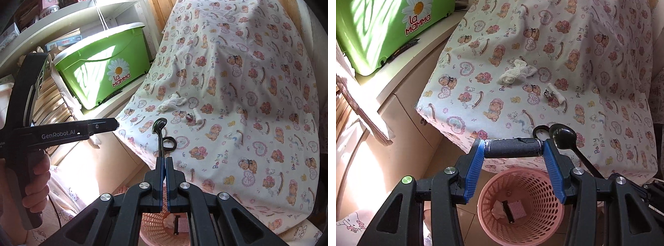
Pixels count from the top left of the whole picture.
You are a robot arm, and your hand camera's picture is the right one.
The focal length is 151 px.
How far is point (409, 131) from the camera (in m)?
0.35
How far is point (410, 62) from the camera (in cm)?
27.8
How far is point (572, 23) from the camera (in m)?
0.28
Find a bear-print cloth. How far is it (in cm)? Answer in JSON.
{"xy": [587, 49], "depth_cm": 28.6}
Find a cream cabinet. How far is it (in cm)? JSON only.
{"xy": [398, 76], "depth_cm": 25.6}
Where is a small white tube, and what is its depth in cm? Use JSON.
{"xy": [555, 92], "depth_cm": 29.7}
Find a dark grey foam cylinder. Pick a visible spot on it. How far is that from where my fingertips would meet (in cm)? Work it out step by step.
Where the fingertips would meet: at (512, 142), depth ≈ 13.1 cm
Dark grey foam cylinder: at (512, 148), depth ≈ 12.5 cm
Forward = object depth - fingertip depth = 12.5 - 13.1 = -0.6 cm
Right of the fingertips ≈ 0.0 cm
Down from the fingertips ≈ 0.5 cm
Straight-line distance = √(forward² + right² + down²) = √((-0.6)² + 0.0² + 0.5²) = 0.8 cm
